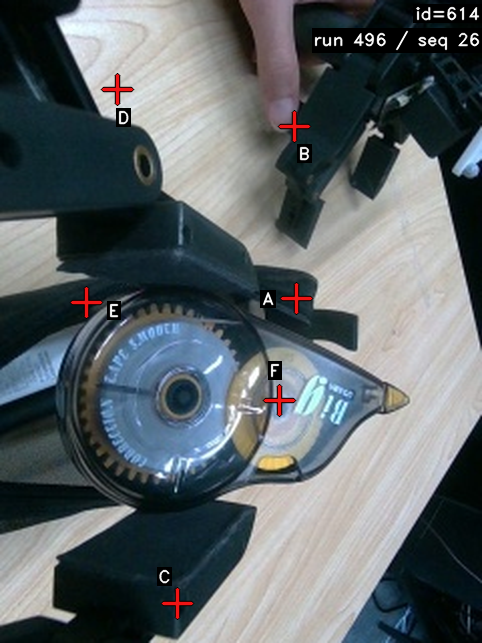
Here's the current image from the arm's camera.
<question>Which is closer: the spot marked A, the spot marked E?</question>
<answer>It looks like the spot marked E is nearer.</answer>
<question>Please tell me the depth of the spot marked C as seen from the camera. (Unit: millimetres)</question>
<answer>66 mm, roughly.</answer>
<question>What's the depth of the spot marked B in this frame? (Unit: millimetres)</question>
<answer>Roughly 237 mm from the viewpoint.</answer>
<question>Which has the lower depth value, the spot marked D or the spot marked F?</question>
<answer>That would be the spot marked F.</answer>
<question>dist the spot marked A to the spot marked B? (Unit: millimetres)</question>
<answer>Approximately 94 mm.</answer>
